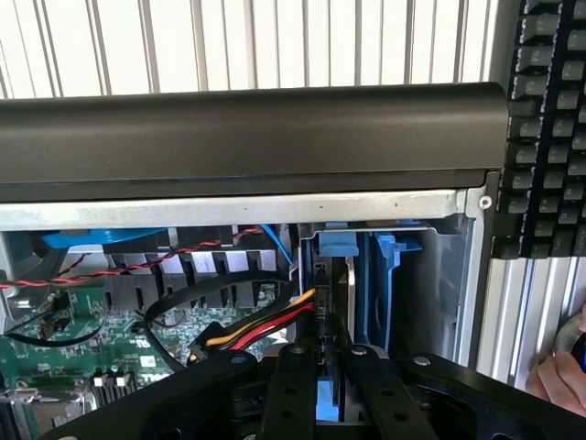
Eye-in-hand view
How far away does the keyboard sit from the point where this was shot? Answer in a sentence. The keyboard lies at roughly 0.261 m from the camera.
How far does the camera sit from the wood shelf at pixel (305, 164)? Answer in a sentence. There isn't a wood shelf in this view.
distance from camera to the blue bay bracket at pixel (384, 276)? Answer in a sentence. Measured from the camera, the blue bay bracket at pixel (384, 276) is 0.189 m away.
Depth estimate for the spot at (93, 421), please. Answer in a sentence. The depth of the spot at (93, 421) is 0.074 m.
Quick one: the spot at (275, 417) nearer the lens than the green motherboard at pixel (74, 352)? yes
